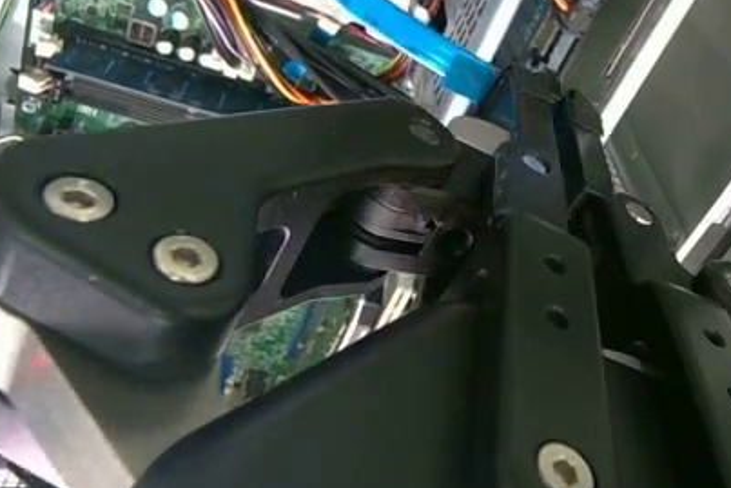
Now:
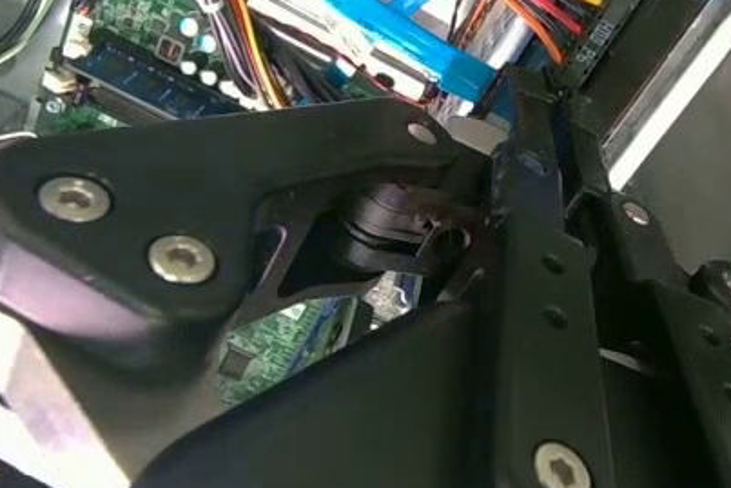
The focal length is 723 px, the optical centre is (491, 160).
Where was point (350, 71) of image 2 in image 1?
[334, 29]
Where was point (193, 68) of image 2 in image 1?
[169, 46]
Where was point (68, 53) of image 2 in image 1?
[41, 53]
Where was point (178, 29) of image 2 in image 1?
[146, 11]
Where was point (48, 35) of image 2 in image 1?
[8, 36]
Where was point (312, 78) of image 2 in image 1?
[300, 42]
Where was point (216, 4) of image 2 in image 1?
out of view
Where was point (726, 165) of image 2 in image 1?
[696, 64]
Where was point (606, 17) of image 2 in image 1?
out of view
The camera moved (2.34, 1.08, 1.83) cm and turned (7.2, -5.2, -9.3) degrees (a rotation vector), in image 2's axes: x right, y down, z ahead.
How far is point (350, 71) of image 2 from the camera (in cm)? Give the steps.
Match in image 1: (334, 29)
Lens distortion: small
Without the rotation = (334, 29) rotated by (-7.2, 5.2, 9.3) degrees = (419, 104)
Shift in x = 419 − 350 = 69 px
Pixels from centre = 419 − 491 = -72 px
Depth = (focal length × move right − pixels from centre × move ahead) ÷ shift = (723 × 2.34 − (-72) × 1.83) ÷ 69 = (1691.82 − (-131.76)) ÷ 69 = 1823.58 ÷ 69 = 26.4 cm
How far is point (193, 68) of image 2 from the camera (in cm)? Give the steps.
Match in image 1: (169, 46)
Lens distortion: small
Without the rotation = (169, 46) rotated by (-7.2, 5.2, 9.3) degrees = (263, 97)
Shift in x = 263 − 193 = 70 px
Pixels from centre = 263 − 491 = -228 px
Depth = (focal length × move right − pixels from centre × move ahead) ÷ shift = (723 × 2.34 − (-228) × 1.83) ÷ 70 = (1691.82 − (-417.24)) ÷ 70 = 2109.06 ÷ 70 = 30.1 cm
